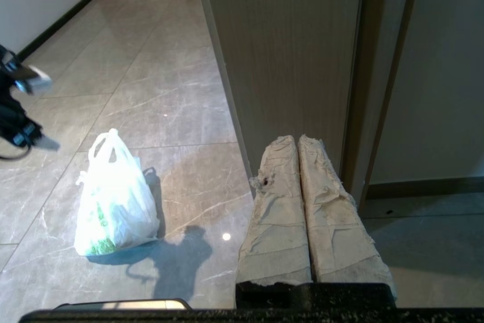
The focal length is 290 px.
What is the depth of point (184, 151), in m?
1.146
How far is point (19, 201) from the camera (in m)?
1.052
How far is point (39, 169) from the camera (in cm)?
114.9
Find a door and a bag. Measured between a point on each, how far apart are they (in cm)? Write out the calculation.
Door: at (288, 67), depth ≈ 41.2 cm
Bag: at (113, 202), depth ≈ 77.6 cm
Offset in the image plane ≈ 51.1 cm
Depth offset = 77.6 - 41.2 = 36.4 cm
Total distance = √(offset in the image plane² + depth offset²) = √(51.1² + 36.4²) = 62.7 cm
